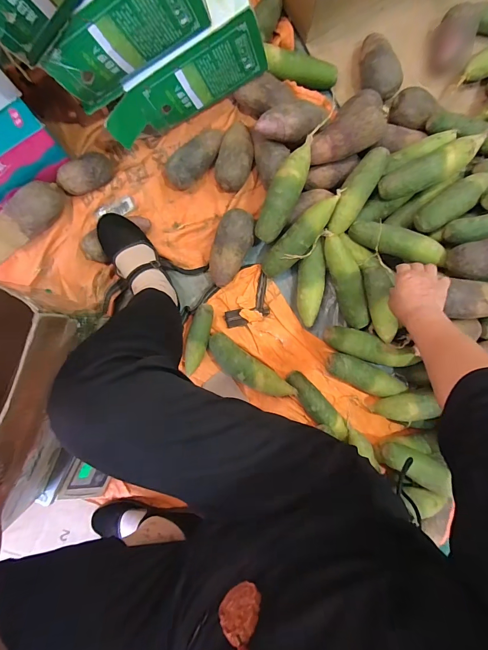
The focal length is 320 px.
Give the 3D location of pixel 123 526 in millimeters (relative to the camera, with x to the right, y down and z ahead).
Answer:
(-244, 406, 644)

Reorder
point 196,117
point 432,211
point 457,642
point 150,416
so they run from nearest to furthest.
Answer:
point 457,642, point 150,416, point 432,211, point 196,117

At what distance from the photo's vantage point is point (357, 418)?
0.749m

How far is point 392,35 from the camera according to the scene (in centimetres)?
74.9

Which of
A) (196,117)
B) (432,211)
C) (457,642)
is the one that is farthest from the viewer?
(196,117)

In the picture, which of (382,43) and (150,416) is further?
(382,43)

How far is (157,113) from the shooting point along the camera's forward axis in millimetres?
635

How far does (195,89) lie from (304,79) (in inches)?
10.20

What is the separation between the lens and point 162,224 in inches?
28.09

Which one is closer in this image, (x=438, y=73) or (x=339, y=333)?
(x=339, y=333)

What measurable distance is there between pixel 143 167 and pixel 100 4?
27.5 centimetres

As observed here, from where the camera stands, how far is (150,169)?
0.710m

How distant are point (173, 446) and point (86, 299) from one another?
1.555ft

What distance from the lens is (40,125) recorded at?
0.561 meters

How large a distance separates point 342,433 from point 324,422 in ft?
0.169

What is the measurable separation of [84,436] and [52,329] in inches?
5.73

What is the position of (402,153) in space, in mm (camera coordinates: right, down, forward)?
(332, -359, 668)

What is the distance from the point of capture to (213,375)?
2.323ft

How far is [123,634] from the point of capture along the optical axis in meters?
0.375

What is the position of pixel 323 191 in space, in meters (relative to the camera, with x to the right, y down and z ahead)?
(0.170, -0.285, 0.683)

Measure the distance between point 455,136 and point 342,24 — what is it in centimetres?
39.1

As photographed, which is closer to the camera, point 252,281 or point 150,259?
point 150,259

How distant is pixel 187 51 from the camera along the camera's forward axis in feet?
1.823
